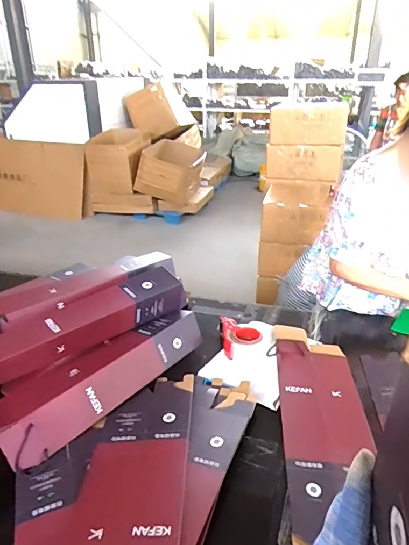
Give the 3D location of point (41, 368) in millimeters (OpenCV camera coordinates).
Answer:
(-379, 224, 945)

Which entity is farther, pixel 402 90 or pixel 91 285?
pixel 402 90

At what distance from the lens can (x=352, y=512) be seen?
280mm

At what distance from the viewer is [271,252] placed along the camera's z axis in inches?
89.80

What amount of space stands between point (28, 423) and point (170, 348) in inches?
14.74

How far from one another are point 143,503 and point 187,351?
1.432 feet

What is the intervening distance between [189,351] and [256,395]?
8.97 inches

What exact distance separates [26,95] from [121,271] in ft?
5.80

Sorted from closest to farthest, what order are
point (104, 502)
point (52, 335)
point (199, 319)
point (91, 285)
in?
1. point (104, 502)
2. point (52, 335)
3. point (91, 285)
4. point (199, 319)

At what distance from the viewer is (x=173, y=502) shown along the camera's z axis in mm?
702

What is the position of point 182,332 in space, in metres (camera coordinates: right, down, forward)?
(-0.058, 0.160, 1.086)

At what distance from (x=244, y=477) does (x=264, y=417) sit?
0.18 metres

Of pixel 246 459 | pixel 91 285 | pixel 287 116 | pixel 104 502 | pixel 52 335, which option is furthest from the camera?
pixel 287 116

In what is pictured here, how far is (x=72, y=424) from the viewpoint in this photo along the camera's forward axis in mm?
864

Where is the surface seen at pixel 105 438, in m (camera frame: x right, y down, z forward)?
(-0.206, 0.346, 0.848)

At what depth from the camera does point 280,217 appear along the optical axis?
2.11 metres

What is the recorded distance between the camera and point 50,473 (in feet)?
2.57

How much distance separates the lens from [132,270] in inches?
45.37

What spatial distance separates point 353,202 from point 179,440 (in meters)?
0.76

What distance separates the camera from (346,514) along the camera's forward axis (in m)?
0.28

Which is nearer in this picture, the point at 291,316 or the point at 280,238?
the point at 291,316

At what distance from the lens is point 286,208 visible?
2.06m

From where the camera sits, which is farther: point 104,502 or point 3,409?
point 3,409
